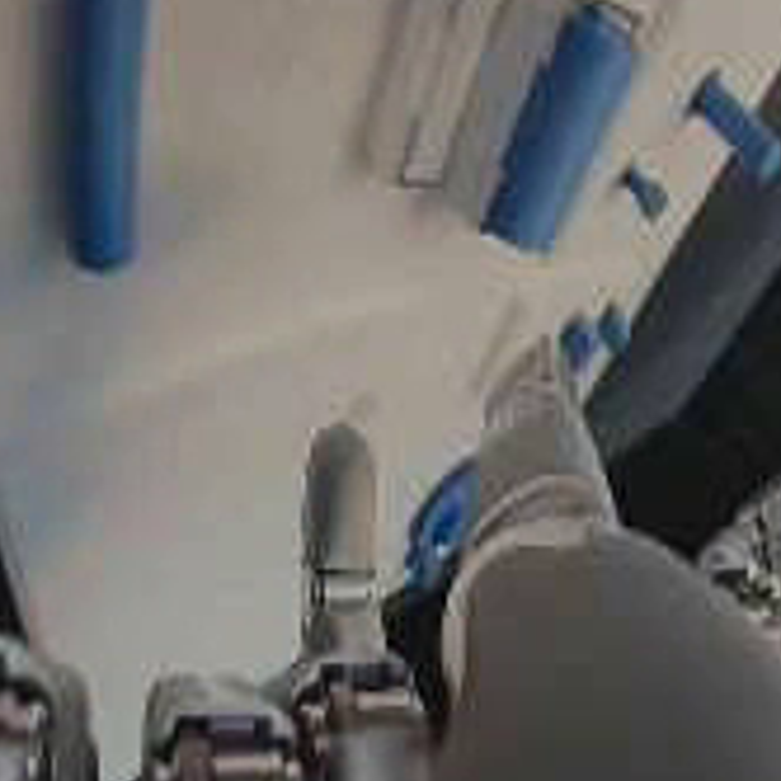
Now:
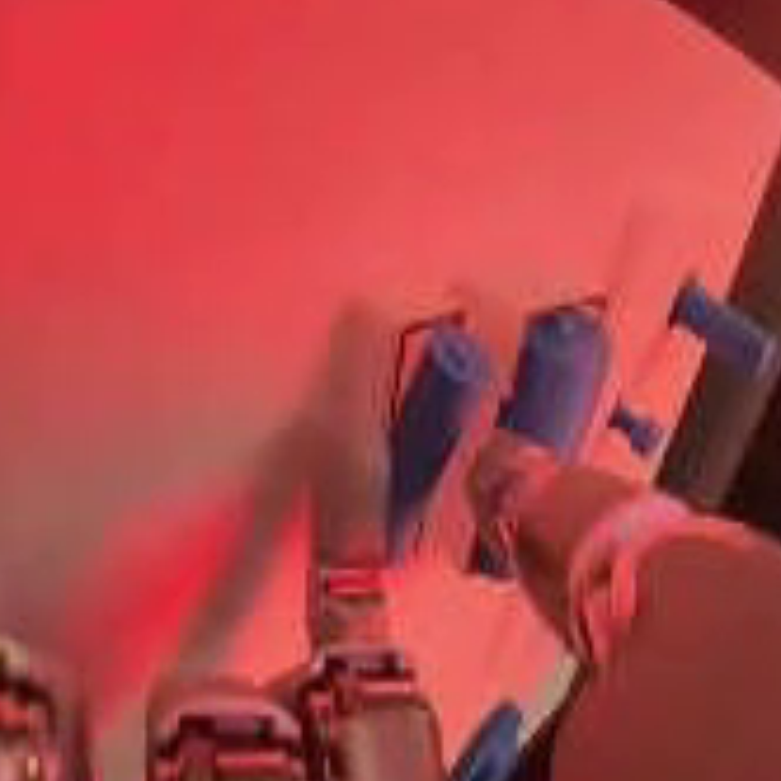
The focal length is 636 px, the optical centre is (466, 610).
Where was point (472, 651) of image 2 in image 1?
[463, 350]
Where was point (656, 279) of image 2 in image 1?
[687, 49]
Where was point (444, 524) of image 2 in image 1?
[475, 159]
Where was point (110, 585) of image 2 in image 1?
[198, 67]
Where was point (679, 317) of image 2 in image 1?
[702, 106]
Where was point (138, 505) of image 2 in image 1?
[240, 4]
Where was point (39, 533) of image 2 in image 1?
out of view
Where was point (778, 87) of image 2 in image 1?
out of view
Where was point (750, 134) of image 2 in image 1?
out of view
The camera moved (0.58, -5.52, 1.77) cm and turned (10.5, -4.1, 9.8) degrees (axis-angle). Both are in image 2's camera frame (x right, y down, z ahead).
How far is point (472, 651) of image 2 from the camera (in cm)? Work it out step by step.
Same point in image 1: (463, 350)
Lens distortion: too large to triangulate
Estimated depth: about 27.8 cm
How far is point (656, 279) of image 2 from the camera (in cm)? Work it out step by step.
Same point in image 1: (687, 49)
Lens distortion: too large to triangulate
Estimated depth: about 22.7 cm
